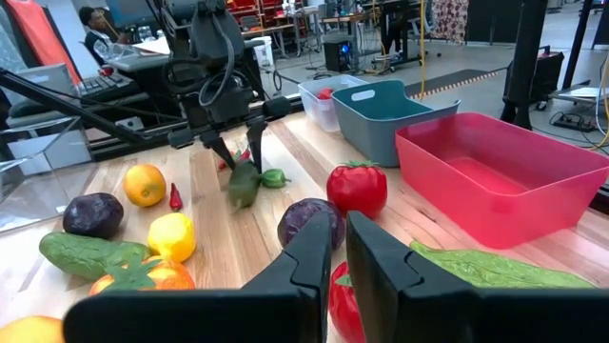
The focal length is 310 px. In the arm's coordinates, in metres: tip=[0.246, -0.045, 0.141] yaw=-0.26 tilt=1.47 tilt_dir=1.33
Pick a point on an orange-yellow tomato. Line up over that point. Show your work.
Orange-yellow tomato: pixel (169, 275)
Spot straight below the gripper: below the picture
Gap right in the picture ≈ -0.136 m
Gap up in the picture ≈ 0.092 m
Picture right, in the arm's axes = (cos(yaw), sin(yaw)) = (cos(-0.26), sin(-0.26)) = (0.966, -0.257)
Picture up, in the arm's axes = (-sin(yaw), cos(yaw)) = (0.257, 0.966)
Move = gap right × picture right + gap up × picture up = -0.136 × (0.966, -0.257) + 0.092 × (0.257, 0.966) = (-0.108, 0.124) m
Goal = tip + move = (0.246, -0.045) + (-0.108, 0.124) = (0.138, 0.079) m
Distance to move = √((-0.108)² + 0.124²) = 0.164 m
Lined up before the move (within 0.02 m)? 0.164 ≥ 0.02, so no
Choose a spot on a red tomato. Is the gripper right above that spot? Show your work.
Red tomato: pixel (356, 186)
Spot straight below the gripper: below the picture
Gap right in the picture ≈ 0.025 m
Gap up in the picture ≈ 0.195 m
Picture right, in the arm's axes = (cos(yaw), sin(yaw)) = (cos(-0.26), sin(-0.26)) = (0.966, -0.257)
Picture up, in the arm's axes = (-sin(yaw), cos(yaw)) = (0.257, 0.966)
Move = gap right × picture right + gap up × picture up = 0.025 × (0.966, -0.257) + 0.195 × (0.257, 0.966) = (0.074, 0.182) m
Goal = tip + move = (0.246, -0.045) + (0.074, 0.182) = (0.320, 0.137) m
Distance to move = √(0.074² + 0.182²) = 0.196 m
Lined up (within 0.02 m)? 0.196 ≥ 0.02, so no
